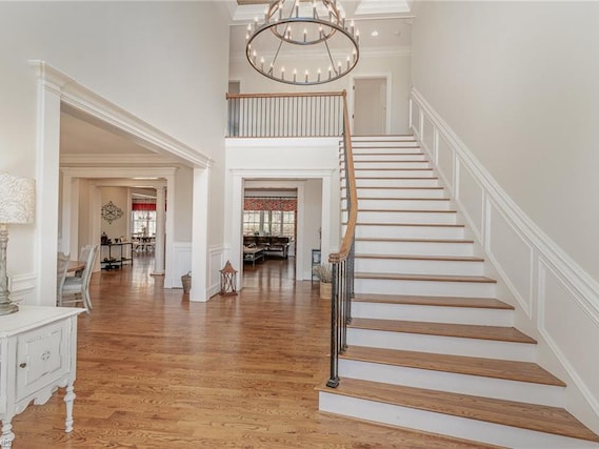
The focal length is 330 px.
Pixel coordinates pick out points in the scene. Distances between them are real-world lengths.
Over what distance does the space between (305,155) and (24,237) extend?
484 cm

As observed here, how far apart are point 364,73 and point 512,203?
630 cm

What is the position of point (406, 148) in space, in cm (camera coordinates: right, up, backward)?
(183, 129, -568)

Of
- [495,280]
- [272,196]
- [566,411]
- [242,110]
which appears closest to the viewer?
[566,411]

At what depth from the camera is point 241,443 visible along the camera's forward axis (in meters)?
2.07

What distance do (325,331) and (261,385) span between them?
4.89ft

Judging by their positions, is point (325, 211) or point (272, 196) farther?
point (272, 196)

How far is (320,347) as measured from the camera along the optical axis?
3583mm

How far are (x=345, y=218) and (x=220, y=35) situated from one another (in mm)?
4343

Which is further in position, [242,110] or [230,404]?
[242,110]

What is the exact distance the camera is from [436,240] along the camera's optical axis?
3.56 meters

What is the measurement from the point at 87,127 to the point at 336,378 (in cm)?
452

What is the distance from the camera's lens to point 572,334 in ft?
6.64

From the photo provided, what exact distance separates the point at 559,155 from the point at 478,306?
4.13 ft

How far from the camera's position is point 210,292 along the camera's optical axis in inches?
229

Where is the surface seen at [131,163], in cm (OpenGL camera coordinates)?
(-332, 121, -667)

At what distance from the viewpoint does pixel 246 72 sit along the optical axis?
8.26m

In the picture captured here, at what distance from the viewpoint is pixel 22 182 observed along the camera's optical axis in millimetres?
1827

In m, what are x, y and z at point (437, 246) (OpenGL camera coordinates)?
(1.47, -0.24, -3.55)

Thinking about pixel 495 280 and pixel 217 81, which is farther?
pixel 217 81

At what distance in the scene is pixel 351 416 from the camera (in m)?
2.27

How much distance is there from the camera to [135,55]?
3.45 meters

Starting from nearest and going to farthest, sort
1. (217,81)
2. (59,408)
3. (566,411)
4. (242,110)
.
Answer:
(566,411)
(59,408)
(217,81)
(242,110)
